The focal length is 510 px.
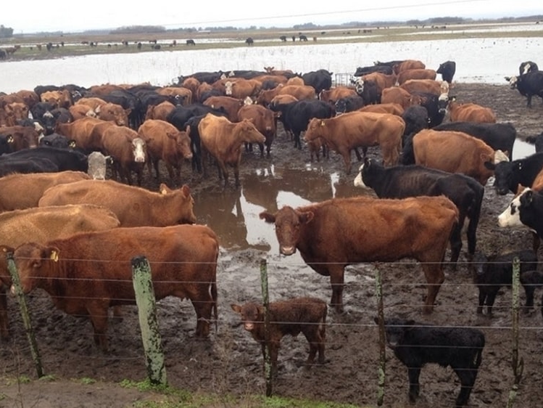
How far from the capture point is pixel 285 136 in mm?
19545

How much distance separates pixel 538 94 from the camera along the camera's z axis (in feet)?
69.2

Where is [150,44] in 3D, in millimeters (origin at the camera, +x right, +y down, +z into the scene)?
(-16845, -22211, 71517)

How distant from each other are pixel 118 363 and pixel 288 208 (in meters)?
2.97

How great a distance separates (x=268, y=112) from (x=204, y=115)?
2.07 m

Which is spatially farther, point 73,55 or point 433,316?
point 73,55

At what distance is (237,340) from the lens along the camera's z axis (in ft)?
22.3

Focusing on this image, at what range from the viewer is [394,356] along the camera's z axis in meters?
6.21

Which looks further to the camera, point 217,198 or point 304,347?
point 217,198

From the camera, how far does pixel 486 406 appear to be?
206 inches

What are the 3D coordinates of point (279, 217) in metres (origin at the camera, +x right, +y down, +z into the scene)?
(0.12, 0.19, 7.15)

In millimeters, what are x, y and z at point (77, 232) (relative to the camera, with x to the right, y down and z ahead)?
(-2611, 386, 6979)

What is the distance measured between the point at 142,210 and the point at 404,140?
28.7ft

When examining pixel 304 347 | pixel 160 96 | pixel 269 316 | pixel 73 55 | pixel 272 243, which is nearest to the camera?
pixel 269 316

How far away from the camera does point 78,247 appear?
6404 mm

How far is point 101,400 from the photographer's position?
194 inches

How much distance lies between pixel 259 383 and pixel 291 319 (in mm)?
800

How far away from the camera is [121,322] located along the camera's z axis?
741 centimetres

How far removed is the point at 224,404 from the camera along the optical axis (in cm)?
491

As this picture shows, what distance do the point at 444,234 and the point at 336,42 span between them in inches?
2547

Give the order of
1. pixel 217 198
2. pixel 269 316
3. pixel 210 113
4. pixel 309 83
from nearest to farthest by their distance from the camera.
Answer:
pixel 269 316 → pixel 217 198 → pixel 210 113 → pixel 309 83

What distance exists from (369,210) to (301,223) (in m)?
1.03

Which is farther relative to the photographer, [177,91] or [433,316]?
[177,91]
